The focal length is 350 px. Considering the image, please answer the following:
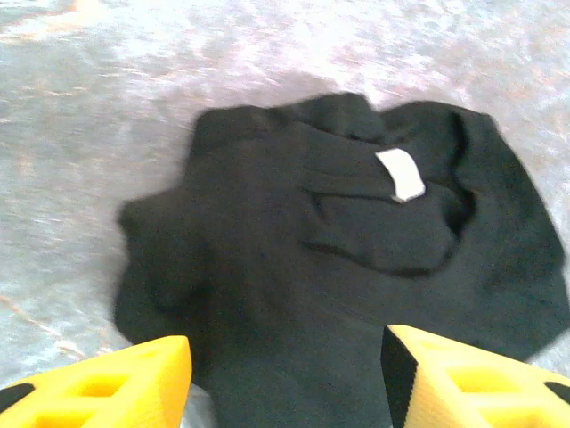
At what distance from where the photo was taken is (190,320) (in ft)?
0.481

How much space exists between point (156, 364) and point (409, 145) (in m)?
0.186

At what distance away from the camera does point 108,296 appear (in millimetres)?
158

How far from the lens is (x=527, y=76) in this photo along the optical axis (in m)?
0.379

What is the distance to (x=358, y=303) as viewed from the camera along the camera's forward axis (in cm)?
15.9

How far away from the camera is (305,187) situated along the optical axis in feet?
0.535

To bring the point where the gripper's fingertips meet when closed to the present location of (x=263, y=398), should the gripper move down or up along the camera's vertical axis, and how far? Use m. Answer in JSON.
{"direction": "down", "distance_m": 0.041}

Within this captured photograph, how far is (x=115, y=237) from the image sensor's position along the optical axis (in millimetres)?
162

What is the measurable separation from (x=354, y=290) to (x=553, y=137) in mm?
381

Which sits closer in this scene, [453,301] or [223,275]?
[223,275]

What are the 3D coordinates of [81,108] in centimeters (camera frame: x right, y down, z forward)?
(-9.2, -4.9, 16.1)

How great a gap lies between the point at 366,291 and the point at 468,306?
0.075m

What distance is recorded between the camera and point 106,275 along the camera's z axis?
0.159 metres

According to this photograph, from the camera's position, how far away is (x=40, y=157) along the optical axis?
15.1 centimetres

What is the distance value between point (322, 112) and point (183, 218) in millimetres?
94

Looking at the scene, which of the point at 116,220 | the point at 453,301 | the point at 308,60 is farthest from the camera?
the point at 308,60

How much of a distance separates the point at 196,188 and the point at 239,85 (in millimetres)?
83

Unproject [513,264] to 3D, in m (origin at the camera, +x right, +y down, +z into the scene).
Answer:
(0.148, 0.031, 0.220)

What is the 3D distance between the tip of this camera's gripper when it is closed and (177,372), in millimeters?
28

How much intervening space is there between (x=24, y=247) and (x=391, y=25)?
0.286 m

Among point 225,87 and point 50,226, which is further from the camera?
point 225,87

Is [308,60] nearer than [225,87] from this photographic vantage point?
No

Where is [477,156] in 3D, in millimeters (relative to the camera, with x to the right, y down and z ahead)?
(131, -39, 231)

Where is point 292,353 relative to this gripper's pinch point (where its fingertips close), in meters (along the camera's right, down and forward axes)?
(0.004, 0.022, 0.050)

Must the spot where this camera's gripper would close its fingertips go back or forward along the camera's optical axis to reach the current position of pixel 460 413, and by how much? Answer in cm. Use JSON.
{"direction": "back", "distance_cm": 3.9}

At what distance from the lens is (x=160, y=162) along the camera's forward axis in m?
0.176

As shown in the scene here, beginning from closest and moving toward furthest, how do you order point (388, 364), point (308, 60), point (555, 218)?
point (388, 364) < point (308, 60) < point (555, 218)
